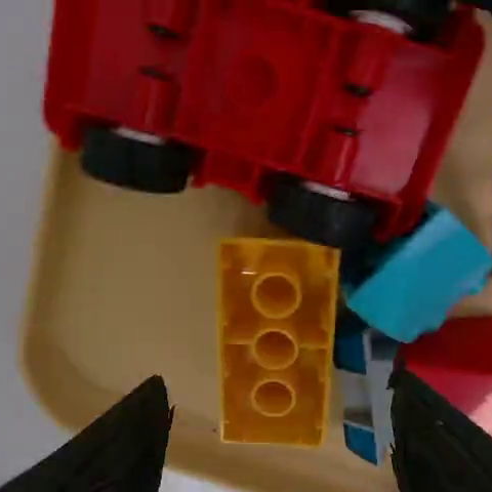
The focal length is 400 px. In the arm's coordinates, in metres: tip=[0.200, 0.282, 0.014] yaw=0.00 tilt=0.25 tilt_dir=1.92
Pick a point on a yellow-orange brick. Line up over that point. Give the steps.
Yellow-orange brick: pixel (275, 341)
Spot straight below the gripper: (286, 355)
Offset right in the image ≈ -0.003 m
Offset up in the image ≈ 0.003 m
Image right, in the arm's axes = (cos(yaw), sin(yaw)) = (cos(0.00), sin(0.00)) = (1.000, 0.000)
Image up, in the arm's axes = (-sin(yaw), cos(yaw)) = (0.000, 1.000)
Move = offset right × image right + offset up × image up = -0.003 × (1.000, 0.000) + 0.003 × (0.000, 1.000) = (-0.003, 0.003) m
New position = tip + move = (0.200, 0.282) + (-0.003, 0.003) = (0.197, 0.285) m
Distance to move = √((-0.003)² + 0.003²) = 0.004 m
Lined up before the move (within 0.02 m)? 0.004 < 0.02, so yes
